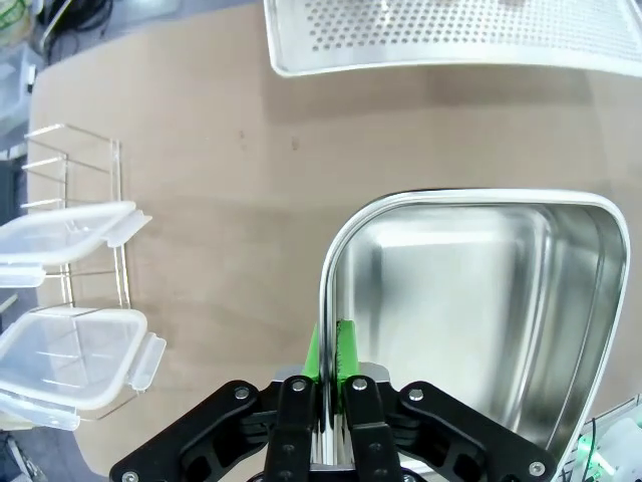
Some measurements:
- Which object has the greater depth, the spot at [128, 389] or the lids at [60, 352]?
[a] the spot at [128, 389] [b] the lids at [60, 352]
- a
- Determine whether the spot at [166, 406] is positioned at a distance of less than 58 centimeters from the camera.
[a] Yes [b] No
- a
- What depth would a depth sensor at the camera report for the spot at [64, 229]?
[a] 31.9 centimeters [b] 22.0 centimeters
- a
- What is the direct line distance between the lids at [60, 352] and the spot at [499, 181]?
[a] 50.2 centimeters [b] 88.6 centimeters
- a
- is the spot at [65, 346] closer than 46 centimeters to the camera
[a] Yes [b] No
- a
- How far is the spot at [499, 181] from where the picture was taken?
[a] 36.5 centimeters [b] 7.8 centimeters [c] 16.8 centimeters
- a
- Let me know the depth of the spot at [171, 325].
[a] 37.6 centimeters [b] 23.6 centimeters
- a
